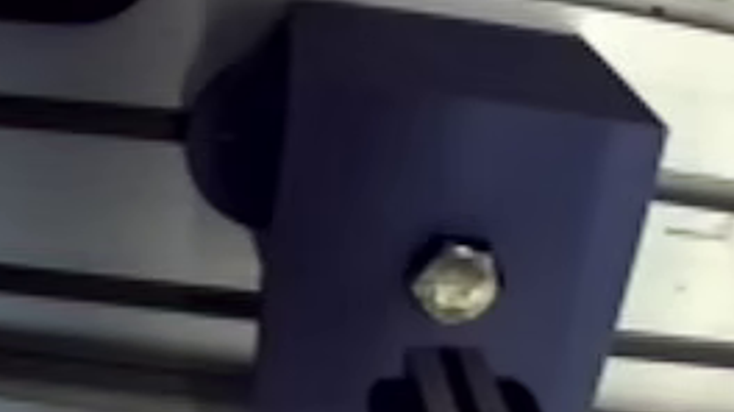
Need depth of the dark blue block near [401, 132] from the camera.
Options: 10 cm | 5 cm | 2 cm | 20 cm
20 cm

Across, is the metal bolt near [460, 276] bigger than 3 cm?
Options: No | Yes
No

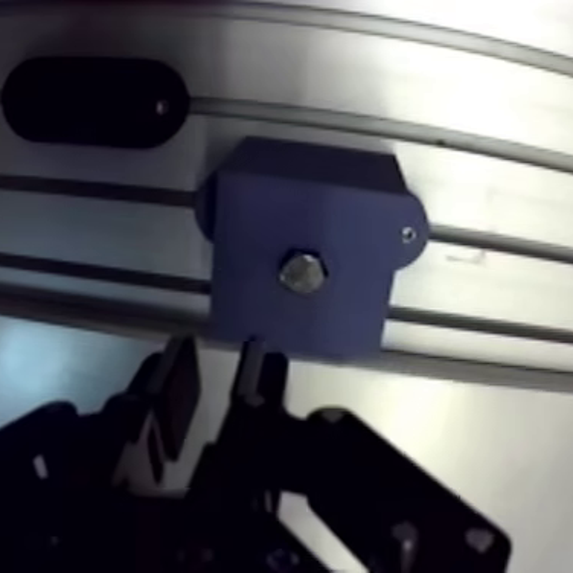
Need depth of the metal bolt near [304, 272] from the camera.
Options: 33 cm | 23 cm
23 cm

